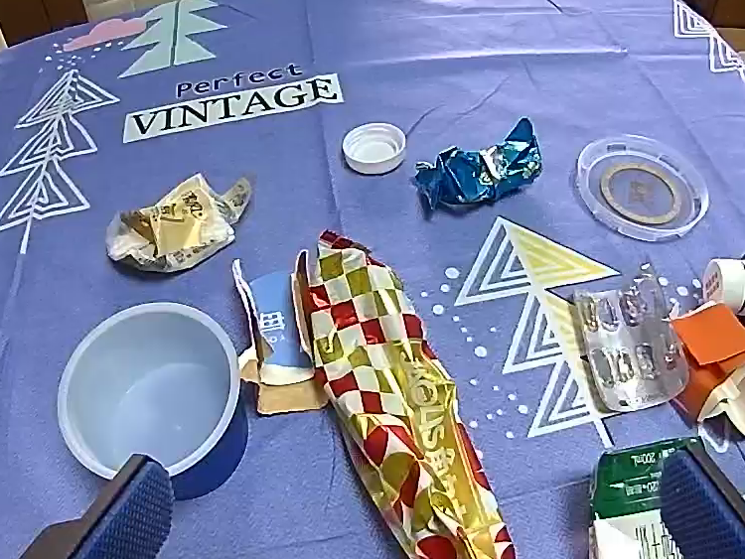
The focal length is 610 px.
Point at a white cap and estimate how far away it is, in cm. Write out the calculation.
Location: (373, 149)
Opposite edges: (340, 148), (405, 148)
Size in the image = 405 - 340 = 65 px
Actual size: about 4.3 cm
Depth = focal length * actual size / size in the image = 610 * 4.3 / 65 = 40.4 cm
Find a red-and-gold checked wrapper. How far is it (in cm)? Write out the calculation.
Location: (416, 432)
Opposite edges: (354, 469), (458, 415)
Size in the image = sqrt((458 - 354)^2 + (469 - 415)^2) = 117 px
Actual size: about 5.3 cm
Depth = focal length * actual size / size in the image = 610 * 5.3 / 117 = 27.6 cm
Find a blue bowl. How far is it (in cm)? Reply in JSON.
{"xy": [153, 397], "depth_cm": 28.6}
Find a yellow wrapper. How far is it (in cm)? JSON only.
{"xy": [178, 231], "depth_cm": 33.8}
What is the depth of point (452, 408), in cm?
27.7
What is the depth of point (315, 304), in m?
0.287
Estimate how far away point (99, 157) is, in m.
0.402
